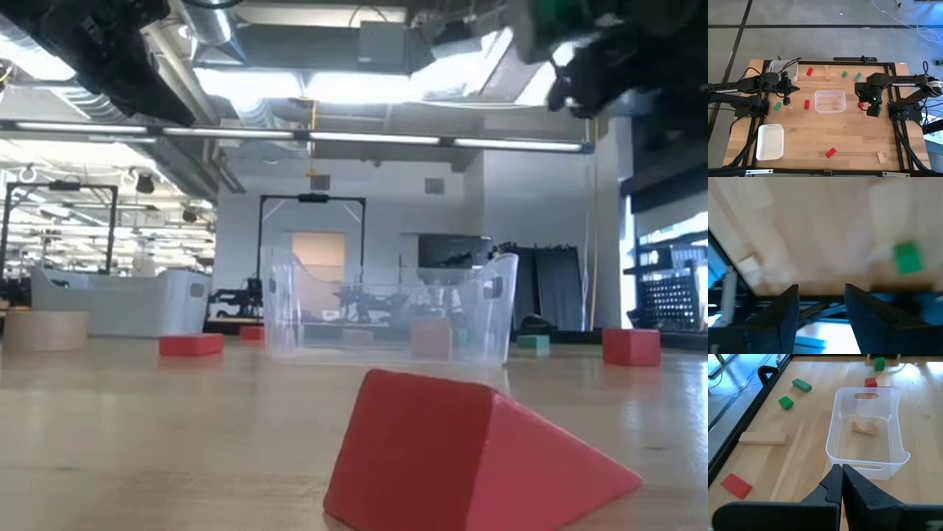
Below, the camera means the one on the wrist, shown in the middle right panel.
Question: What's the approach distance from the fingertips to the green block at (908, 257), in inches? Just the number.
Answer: 4.5

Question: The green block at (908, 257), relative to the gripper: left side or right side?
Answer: right

